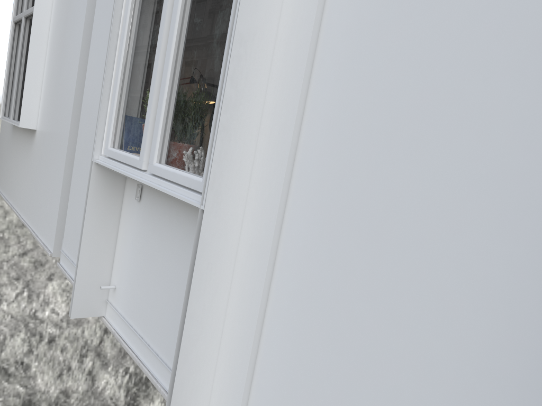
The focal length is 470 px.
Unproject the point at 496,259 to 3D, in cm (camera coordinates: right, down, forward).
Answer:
(43, 11, 89)

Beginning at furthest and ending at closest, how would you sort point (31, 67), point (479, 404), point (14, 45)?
point (14, 45) → point (31, 67) → point (479, 404)

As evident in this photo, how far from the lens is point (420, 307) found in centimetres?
101

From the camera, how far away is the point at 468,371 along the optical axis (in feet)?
3.00

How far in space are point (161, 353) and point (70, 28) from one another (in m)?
2.56

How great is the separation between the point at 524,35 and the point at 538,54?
0.05 meters

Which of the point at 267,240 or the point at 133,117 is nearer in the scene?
the point at 267,240

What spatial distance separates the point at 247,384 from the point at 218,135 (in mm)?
759

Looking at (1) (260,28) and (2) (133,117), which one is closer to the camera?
(1) (260,28)

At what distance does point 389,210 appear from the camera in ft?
3.56

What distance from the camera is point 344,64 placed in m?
1.23

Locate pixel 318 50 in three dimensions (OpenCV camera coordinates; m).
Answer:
(0.13, -0.42, 1.32)

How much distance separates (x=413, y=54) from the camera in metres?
1.07

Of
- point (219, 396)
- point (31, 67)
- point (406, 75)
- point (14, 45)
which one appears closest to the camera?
point (406, 75)

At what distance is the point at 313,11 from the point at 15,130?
4314 millimetres

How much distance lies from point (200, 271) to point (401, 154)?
707 mm

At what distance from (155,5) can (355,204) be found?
1.32 m

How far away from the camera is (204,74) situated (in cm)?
158

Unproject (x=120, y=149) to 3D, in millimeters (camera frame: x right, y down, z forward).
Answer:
(-682, -236, 2125)

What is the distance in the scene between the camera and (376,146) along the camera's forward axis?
113cm

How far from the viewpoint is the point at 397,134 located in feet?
3.57

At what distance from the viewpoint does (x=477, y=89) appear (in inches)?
37.1

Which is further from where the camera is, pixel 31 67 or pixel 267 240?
pixel 31 67
